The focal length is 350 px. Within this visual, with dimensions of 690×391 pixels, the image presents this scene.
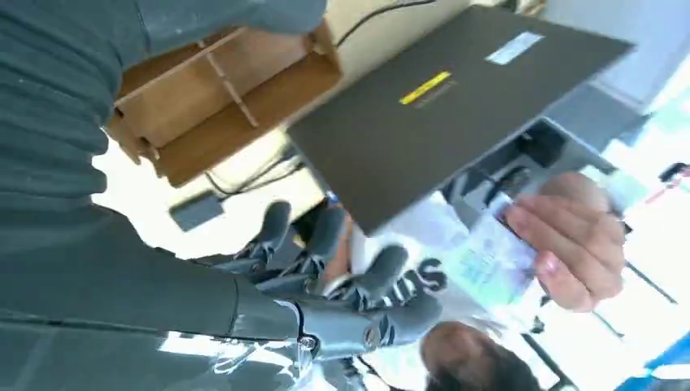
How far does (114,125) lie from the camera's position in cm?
29.7

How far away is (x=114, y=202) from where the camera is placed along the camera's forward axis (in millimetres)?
459

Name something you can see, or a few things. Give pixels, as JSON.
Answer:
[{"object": "card", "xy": [490, 262]}, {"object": "wooden box", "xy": [220, 98]}]
